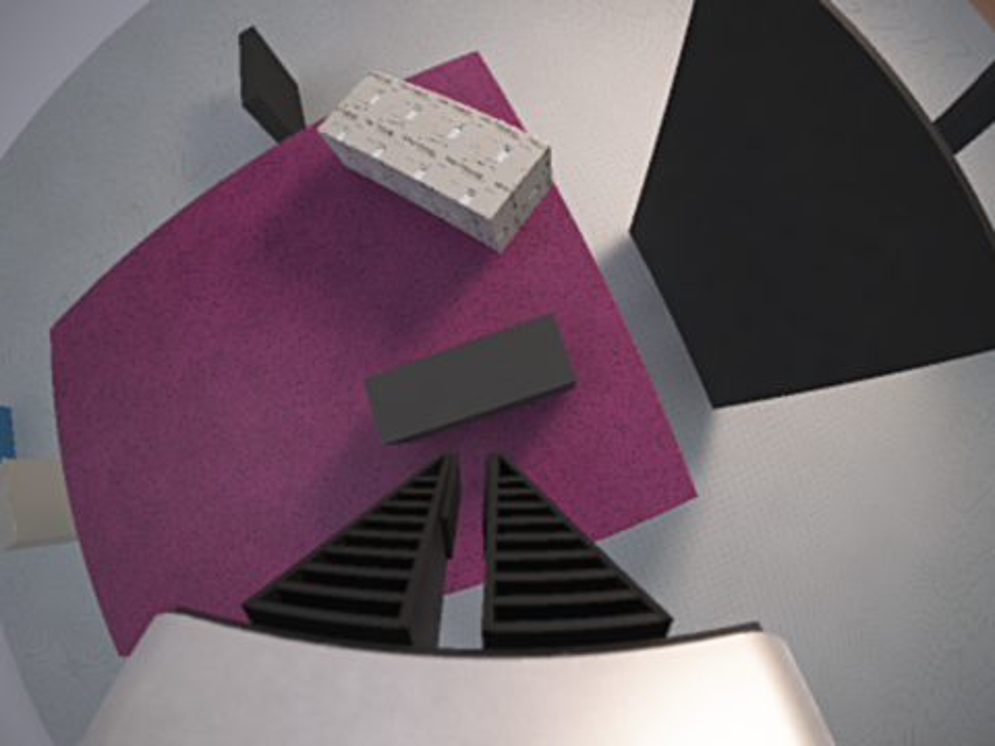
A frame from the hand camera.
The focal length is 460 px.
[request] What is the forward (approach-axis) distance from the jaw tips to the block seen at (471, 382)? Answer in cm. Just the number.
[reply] 23.5
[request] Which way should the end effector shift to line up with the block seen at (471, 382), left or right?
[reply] left
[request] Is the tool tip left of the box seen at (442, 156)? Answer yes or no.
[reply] No.
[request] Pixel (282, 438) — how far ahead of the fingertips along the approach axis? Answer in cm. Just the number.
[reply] 29.3
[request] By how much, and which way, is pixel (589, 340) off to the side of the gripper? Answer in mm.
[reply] right 89
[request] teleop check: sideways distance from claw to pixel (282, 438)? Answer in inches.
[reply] left 9.3
